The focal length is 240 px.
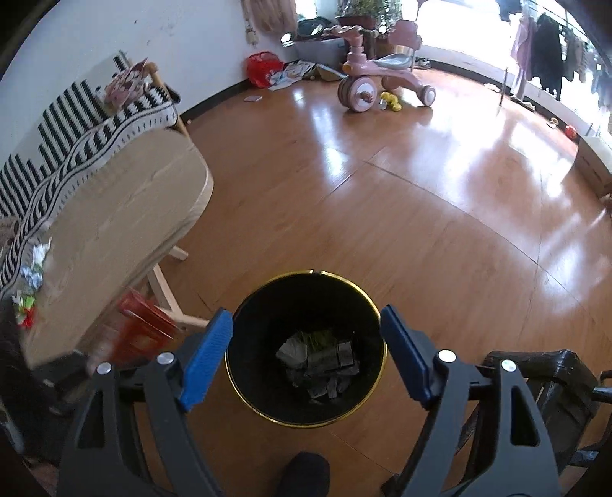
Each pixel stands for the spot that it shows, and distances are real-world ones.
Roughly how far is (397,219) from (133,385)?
2.492ft

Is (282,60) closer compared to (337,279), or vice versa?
(337,279)

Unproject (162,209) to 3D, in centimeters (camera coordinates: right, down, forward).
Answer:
(-17.4, -4.9, 23.9)

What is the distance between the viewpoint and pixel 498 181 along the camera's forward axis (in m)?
0.750

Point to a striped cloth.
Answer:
(57, 145)

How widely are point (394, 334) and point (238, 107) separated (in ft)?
6.271

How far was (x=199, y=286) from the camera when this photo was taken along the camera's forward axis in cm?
69.2

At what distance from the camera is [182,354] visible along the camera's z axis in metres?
0.076

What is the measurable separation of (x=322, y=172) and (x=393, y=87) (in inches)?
39.78

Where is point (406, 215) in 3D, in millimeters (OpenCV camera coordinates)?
(323, -114, 716)

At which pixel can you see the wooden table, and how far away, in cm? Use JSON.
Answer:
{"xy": [115, 229], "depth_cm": 24.3}

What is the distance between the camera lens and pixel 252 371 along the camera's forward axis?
14.57 inches

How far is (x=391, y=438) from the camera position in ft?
1.257

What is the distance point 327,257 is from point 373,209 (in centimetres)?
23.7

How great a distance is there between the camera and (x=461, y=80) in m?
1.566

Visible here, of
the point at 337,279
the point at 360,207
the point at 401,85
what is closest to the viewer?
the point at 337,279

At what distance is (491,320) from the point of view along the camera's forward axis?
48.1 centimetres

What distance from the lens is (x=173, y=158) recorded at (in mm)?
310

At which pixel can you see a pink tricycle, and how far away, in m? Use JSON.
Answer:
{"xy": [360, 66], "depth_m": 0.919}

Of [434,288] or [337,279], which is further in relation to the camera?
[434,288]

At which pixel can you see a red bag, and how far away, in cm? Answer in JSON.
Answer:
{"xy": [262, 69], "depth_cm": 156.9}

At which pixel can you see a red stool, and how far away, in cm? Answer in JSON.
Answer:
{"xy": [142, 325], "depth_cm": 14.5}
